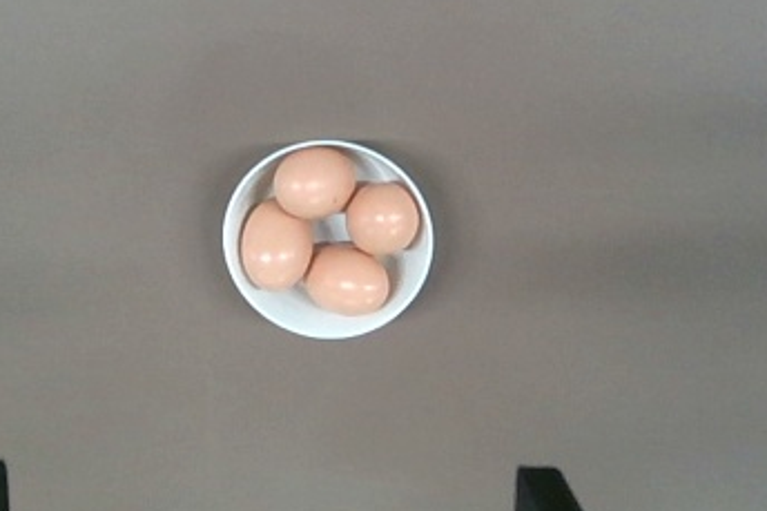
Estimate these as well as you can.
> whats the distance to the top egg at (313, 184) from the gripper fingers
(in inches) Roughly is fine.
12 inches
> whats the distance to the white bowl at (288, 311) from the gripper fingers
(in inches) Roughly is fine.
14 inches
